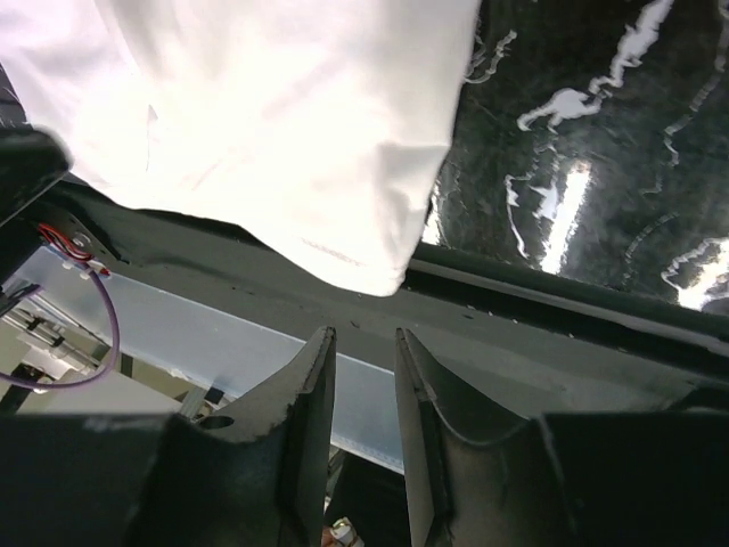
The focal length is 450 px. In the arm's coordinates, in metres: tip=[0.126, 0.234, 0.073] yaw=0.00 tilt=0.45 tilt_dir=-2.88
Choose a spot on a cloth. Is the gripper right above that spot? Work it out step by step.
Cloth: pixel (292, 120)
Spot straight below the gripper: (423, 221)
Error right in the picture ~ -0.051 m
Error up in the picture ~ 0.036 m
Picture right, in the arm's axes = (cos(yaw), sin(yaw)) = (cos(0.00), sin(0.00)) = (1.000, 0.000)
Picture up, in the arm's axes = (-sin(yaw), cos(yaw)) = (0.000, 1.000)
Move = error right * picture right + error up * picture up = -0.051 * (1.000, 0.000) + 0.036 * (0.000, 1.000) = (-0.051, 0.036) m
Target = tip + move = (0.126, 0.234) + (-0.051, 0.036) = (0.075, 0.270) m
Length of the move = sqrt((-0.051)**2 + 0.036**2) = 0.062 m
Lined up (within 0.02 m)? 0.062 >= 0.02, so no
